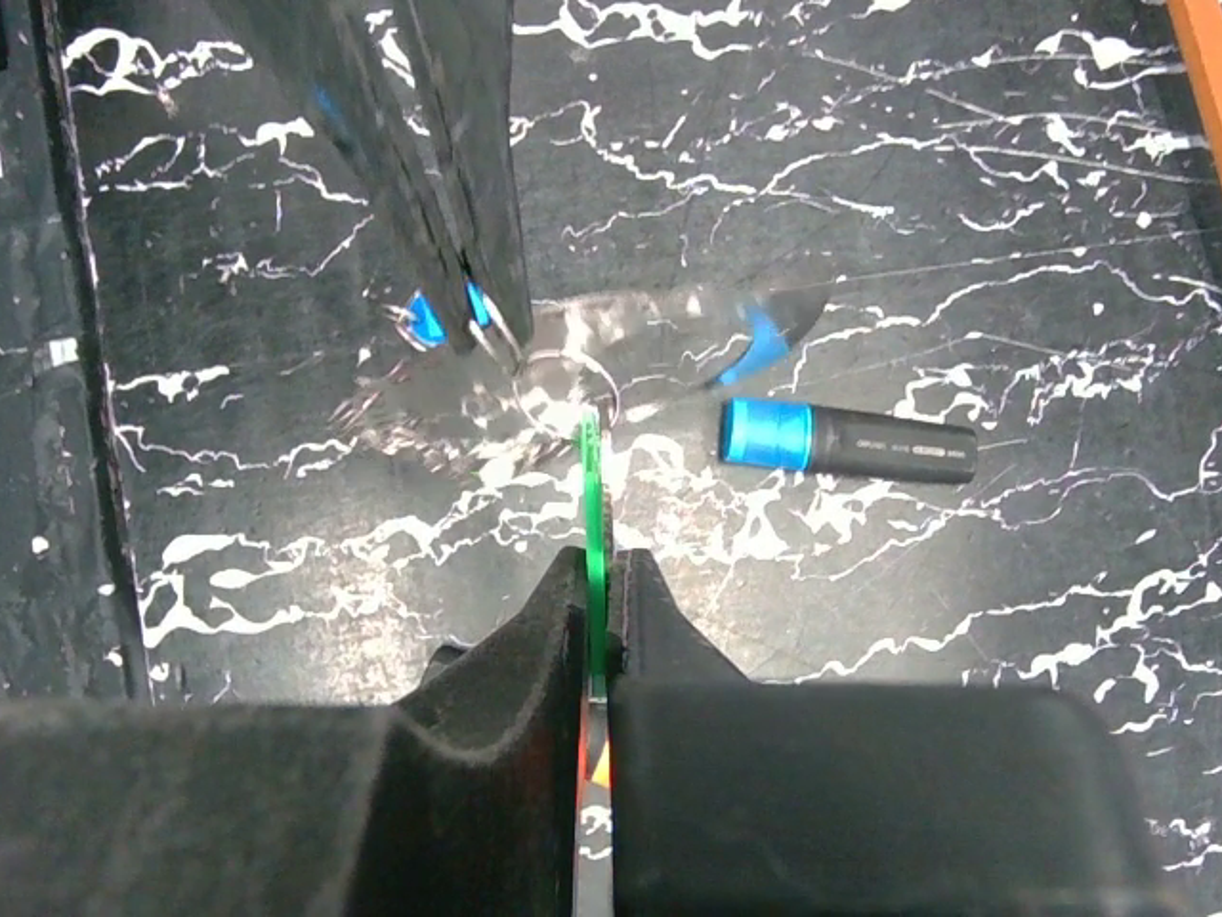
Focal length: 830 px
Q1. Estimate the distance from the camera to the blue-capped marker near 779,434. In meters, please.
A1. 0.33 meters from the camera.

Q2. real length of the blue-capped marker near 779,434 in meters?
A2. around 0.11 meters

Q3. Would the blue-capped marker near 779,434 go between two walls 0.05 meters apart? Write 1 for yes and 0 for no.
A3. 1

